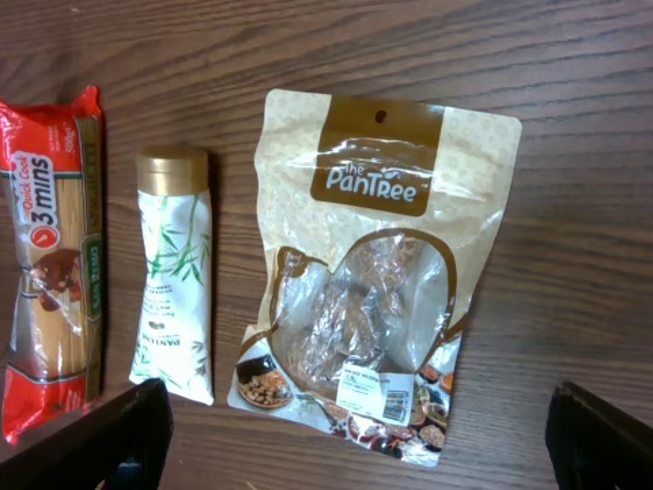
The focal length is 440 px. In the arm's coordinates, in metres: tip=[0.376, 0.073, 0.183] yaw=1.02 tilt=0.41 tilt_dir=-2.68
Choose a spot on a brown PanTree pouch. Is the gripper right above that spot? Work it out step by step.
Brown PanTree pouch: pixel (385, 170)
Where the gripper would land: (464, 243)
Offset right in the picture ≈ -0.047 m
Offset up in the picture ≈ 0.040 m
Picture right, in the arm's axes = (cos(yaw), sin(yaw)) = (cos(1.02), sin(1.02)) = (0.523, 0.852)
Picture up, in the arm's axes = (-sin(yaw), cos(yaw)) = (-0.852, 0.523)
Move = offset right · picture right + offset up · picture up = -0.047 · (0.523, 0.852) + 0.040 · (-0.852, 0.523) = (-0.059, -0.019) m
Goal = tip + move = (0.376, 0.073) + (-0.059, -0.019) = (0.317, 0.054) m
Length of the move = √((-0.059)² + (-0.019)²) = 0.062 m
Lined up (within 0.02 m)? 0.062 ≥ 0.02, so no
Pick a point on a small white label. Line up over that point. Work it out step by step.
Small white label: pixel (374, 394)
Where the gripper would land: (464, 243)
Offset right in the picture ≈ -0.049 m
Offset up in the picture ≈ -0.102 m
Picture right, in the arm's axes = (cos(yaw), sin(yaw)) = (cos(1.02), sin(1.02)) = (0.523, 0.852)
Picture up, in the arm's axes = (-sin(yaw), cos(yaw)) = (-0.852, 0.523)
Move = offset right · picture right + offset up · picture up = -0.049 · (0.523, 0.852) + (-0.102) · (-0.852, 0.523) = (0.061, -0.095) m
Goal = tip + move = (0.376, 0.073) + (0.061, -0.095) = (0.437, -0.022) m
Length of the move = √(0.061² + (-0.095)²) = 0.113 m
Lined up to begin with (within 0.02 m)? 0.113 ≥ 0.02, so no
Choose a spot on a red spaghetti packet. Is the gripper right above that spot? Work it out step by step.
Red spaghetti packet: pixel (48, 136)
Where the gripper would land: (464, 243)
Offset right in the picture ≈ -0.305 m
Offset up in the picture ≈ 0.061 m
Picture right, in the arm's axes = (cos(yaw), sin(yaw)) = (cos(1.02), sin(1.02)) = (0.523, 0.852)
Picture up, in the arm's axes = (-sin(yaw), cos(yaw)) = (-0.852, 0.523)
Move = offset right · picture right + offset up · picture up = -0.305 · (0.523, 0.852) + 0.061 · (-0.852, 0.523) = (-0.211, -0.228) m
Goal = tip + move = (0.376, 0.073) + (-0.211, -0.228) = (0.165, -0.155) m
Length of the move = √((-0.211)² + (-0.228)²) = 0.311 m
Lined up (within 0.02 m)? 0.311 ≥ 0.02, so no
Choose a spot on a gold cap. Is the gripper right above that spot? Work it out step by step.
Gold cap: pixel (172, 164)
Where the gripper would land: (464, 243)
Offset right in the picture ≈ -0.189 m
Offset up in the picture ≈ 0.042 m
Picture right, in the arm's axes = (cos(yaw), sin(yaw)) = (cos(1.02), sin(1.02)) = (0.523, 0.852)
Picture up, in the arm's axes = (-sin(yaw), cos(yaw)) = (-0.852, 0.523)
Move = offset right · picture right + offset up · picture up = -0.189 · (0.523, 0.852) + 0.042 · (-0.852, 0.523) = (-0.135, -0.139) m
Goal = tip + move = (0.376, 0.073) + (-0.135, -0.139) = (0.241, -0.066) m
Length of the move = √((-0.135)² + (-0.139)²) = 0.194 m
Lined up (within 0.02 m)? 0.194 ≥ 0.02, so no
